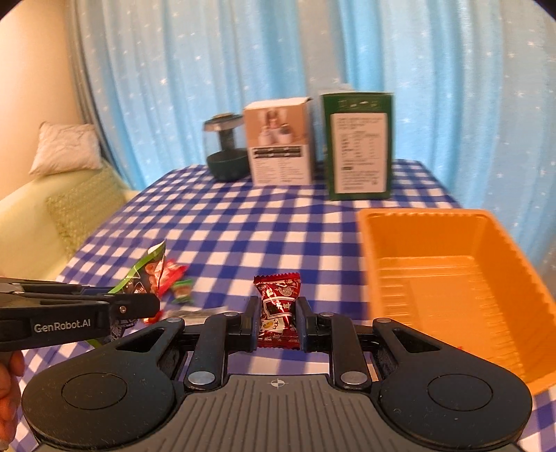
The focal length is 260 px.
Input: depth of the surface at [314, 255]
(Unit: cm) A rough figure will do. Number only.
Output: 37
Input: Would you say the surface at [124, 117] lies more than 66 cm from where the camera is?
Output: yes
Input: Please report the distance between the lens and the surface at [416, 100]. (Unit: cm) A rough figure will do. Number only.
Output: 55
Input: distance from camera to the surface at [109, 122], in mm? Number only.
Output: 1129
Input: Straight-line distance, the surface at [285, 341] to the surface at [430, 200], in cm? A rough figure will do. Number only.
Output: 46
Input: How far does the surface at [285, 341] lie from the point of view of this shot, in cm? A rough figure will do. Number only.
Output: 13
